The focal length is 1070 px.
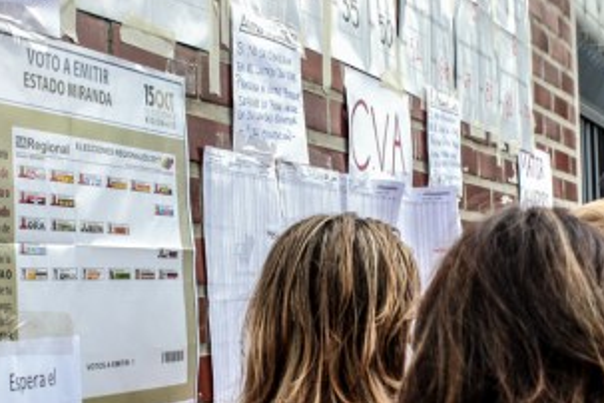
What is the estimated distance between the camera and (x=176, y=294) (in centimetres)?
199

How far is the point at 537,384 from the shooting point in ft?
4.11

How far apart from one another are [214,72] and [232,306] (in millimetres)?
471

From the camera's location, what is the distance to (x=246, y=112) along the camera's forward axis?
225cm

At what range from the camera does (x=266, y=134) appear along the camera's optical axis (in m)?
2.32

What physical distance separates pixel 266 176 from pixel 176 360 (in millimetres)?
508

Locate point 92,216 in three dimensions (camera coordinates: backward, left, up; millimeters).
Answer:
(-1792, 346, -26)

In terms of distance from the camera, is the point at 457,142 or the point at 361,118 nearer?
the point at 361,118

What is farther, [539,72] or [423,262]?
[539,72]

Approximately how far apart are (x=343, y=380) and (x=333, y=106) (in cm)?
100

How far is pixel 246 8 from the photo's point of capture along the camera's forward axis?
90.0 inches

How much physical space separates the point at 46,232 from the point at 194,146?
46 centimetres

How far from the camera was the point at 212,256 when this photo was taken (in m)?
2.12

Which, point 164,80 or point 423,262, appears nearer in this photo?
point 164,80

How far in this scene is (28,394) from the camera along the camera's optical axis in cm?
164

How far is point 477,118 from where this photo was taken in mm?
3574

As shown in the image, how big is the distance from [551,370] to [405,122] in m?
1.79

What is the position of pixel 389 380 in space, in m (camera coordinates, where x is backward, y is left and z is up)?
(-1.81, -0.15, -0.31)

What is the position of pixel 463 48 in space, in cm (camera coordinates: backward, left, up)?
(-347, -52, 49)

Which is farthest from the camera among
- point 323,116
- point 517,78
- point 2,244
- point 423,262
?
point 517,78

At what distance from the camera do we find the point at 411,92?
3071mm

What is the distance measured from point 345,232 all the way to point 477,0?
1.93 metres

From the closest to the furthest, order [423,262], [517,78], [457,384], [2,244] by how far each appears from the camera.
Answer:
[457,384], [2,244], [423,262], [517,78]
